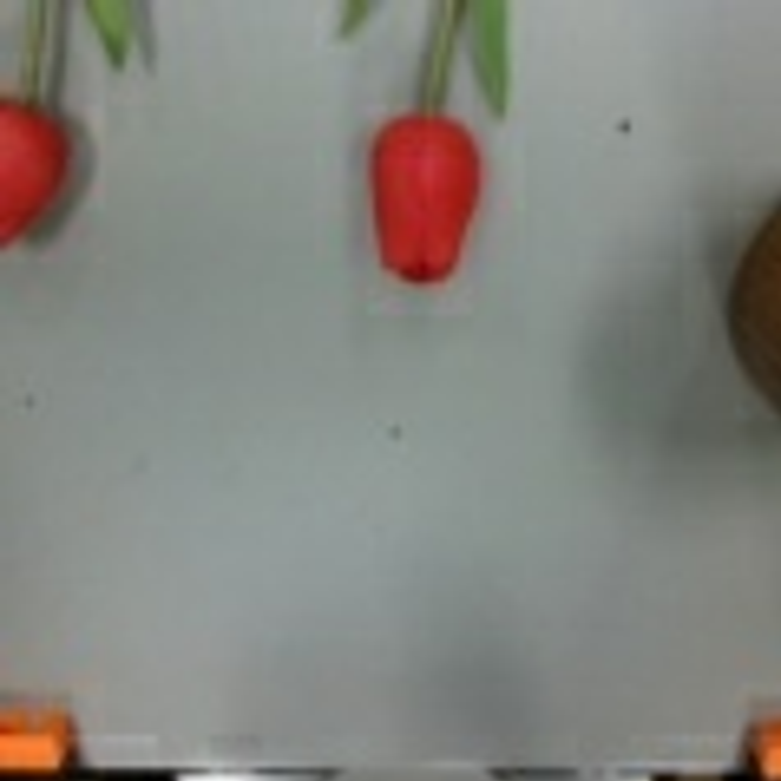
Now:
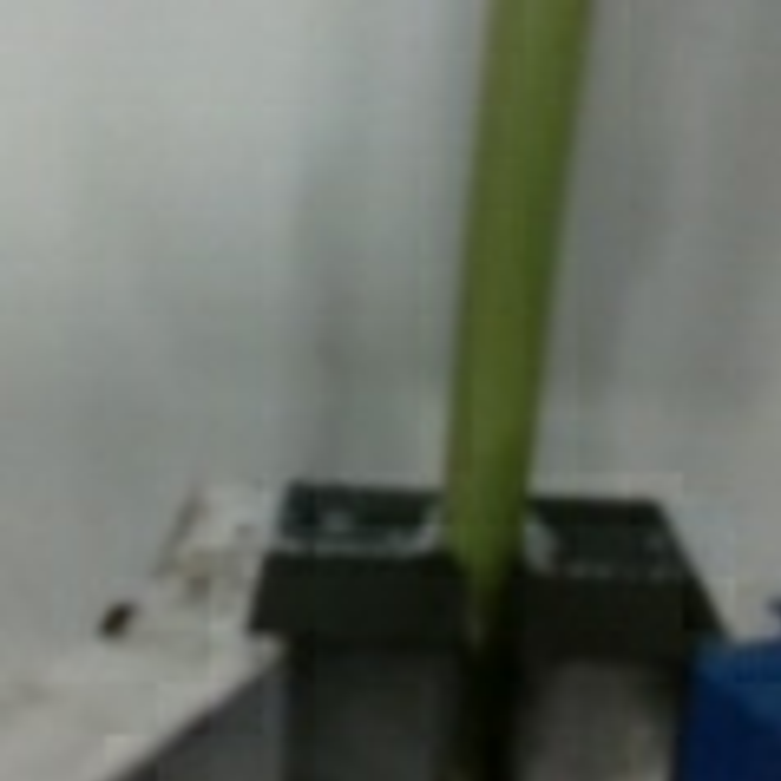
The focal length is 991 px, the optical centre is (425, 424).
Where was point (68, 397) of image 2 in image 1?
out of view
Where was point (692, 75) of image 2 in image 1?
out of view
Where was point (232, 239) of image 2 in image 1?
out of view
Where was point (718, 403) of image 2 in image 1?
out of view
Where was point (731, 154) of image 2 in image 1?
out of view
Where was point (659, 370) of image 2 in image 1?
out of view
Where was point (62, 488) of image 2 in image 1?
out of view
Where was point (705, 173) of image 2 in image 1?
out of view
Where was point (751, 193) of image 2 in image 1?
out of view
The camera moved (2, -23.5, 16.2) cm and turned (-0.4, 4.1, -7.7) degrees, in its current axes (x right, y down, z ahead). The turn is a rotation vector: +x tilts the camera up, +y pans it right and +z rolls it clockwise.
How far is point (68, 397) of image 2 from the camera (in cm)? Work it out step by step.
Same point in image 1: out of view, so can't triangulate
Depth: about 8.2 cm
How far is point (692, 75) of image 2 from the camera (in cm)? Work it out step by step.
Same point in image 1: out of view, so can't triangulate
Depth: about 7.6 cm
